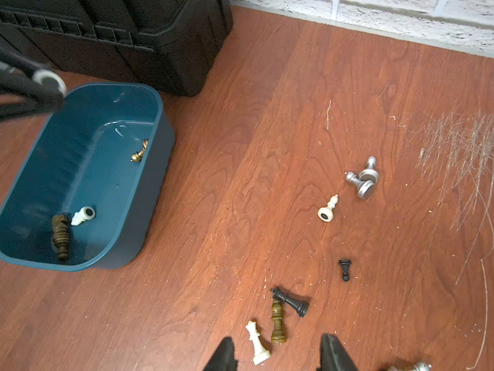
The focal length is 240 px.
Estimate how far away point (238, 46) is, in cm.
44.2
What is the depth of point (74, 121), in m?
0.364
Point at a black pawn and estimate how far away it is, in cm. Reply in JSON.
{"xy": [345, 268], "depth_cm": 29.0}
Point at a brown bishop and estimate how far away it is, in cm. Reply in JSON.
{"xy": [278, 323], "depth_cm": 27.4}
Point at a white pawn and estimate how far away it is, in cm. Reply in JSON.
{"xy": [329, 208], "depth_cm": 31.2}
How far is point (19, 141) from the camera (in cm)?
39.1
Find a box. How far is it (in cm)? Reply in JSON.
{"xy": [78, 168], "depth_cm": 36.8}
